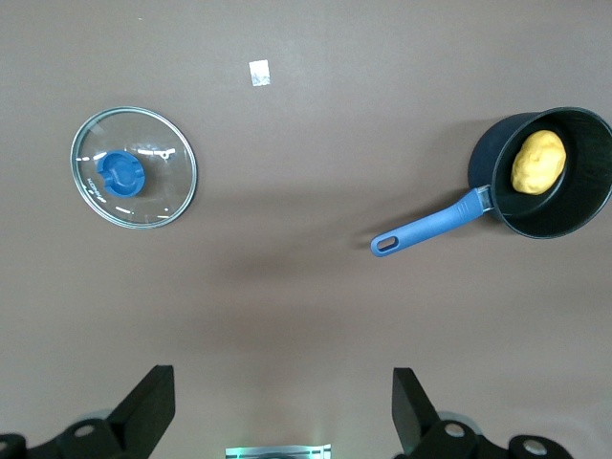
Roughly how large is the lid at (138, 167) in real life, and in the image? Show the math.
Real size ≈ 16.9 cm
Edges: (72, 167), (195, 167)
Apparent size = 195 − 72 = 123 px
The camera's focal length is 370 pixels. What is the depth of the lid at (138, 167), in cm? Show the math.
Depth = focal length × real size / apparent size = 370 × 16.9 / 123 = 50.8 cm
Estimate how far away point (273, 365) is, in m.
0.634
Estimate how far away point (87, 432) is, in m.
0.102
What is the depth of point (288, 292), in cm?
59.3
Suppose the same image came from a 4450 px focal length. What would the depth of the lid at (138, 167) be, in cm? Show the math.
Depth = focal length × real size / apparent size = 4450 × 16.9 / 123 = 611.4 cm
